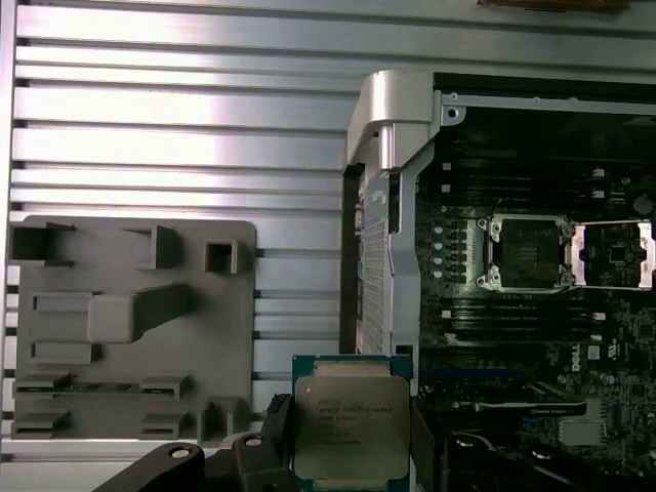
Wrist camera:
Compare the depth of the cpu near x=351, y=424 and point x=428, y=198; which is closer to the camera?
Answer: The cpu near x=351, y=424
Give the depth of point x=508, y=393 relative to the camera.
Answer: About 334 millimetres
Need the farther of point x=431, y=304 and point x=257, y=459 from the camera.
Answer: Point x=431, y=304
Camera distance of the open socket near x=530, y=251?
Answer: About 389 millimetres
